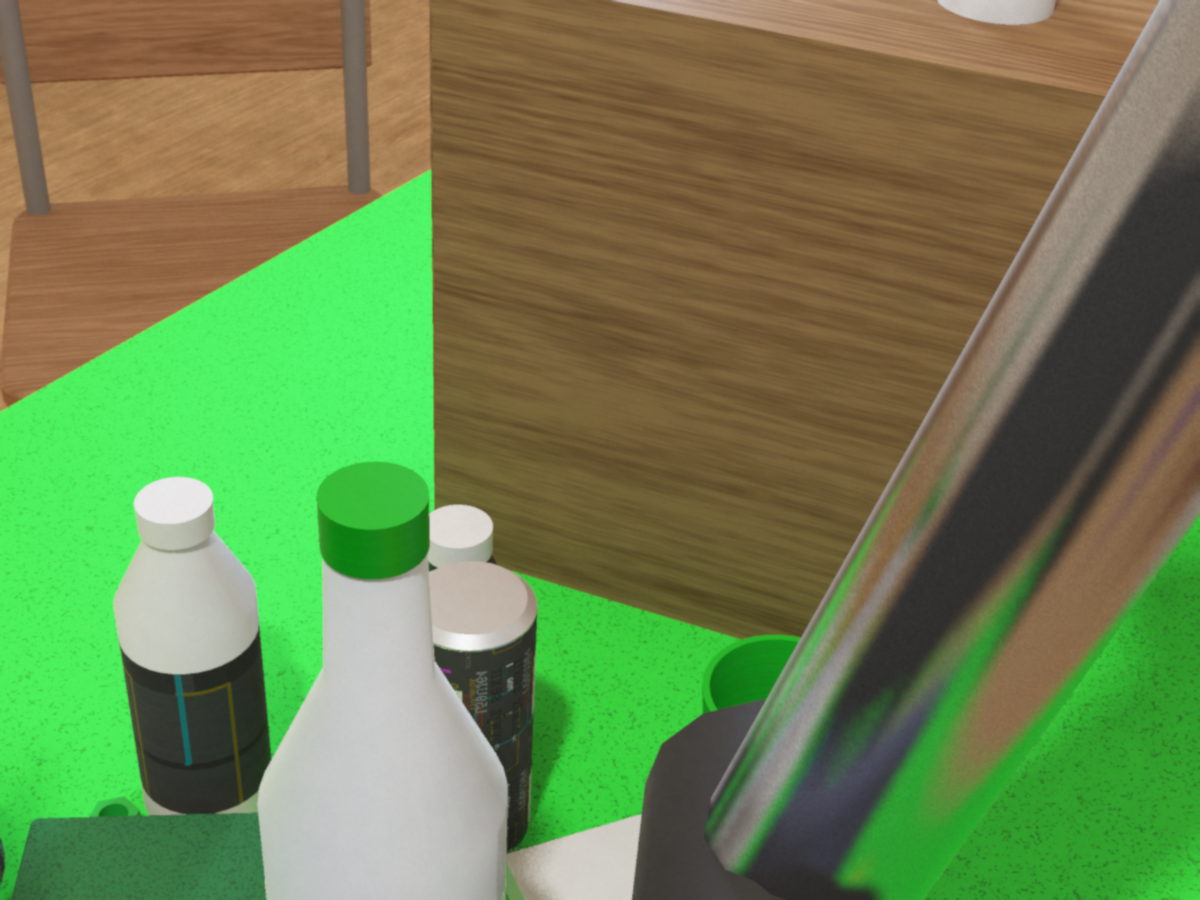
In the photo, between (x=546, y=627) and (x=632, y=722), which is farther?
(x=546, y=627)

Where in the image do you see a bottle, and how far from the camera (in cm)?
(192, 659), 67.4 cm

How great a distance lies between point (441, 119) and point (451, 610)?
0.233m

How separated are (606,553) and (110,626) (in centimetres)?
25.2

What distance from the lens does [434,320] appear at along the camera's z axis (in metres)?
0.821

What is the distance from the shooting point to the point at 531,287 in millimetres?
789

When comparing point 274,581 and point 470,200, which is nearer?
point 470,200

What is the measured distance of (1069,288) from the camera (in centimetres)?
36.1

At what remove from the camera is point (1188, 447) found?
36.5 cm

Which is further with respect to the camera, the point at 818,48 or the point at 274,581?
the point at 274,581

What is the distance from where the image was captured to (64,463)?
0.950m

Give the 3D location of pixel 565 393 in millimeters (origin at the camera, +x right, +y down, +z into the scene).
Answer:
(-17, -27, 815)

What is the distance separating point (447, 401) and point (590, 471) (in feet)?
0.265

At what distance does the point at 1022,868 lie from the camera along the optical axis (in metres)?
0.744

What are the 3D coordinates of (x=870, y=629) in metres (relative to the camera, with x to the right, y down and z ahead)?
(0.068, 0.045, 0.421)

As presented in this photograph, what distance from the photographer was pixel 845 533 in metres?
0.797

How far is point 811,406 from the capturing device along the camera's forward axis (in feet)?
2.512

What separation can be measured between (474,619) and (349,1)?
1.410m
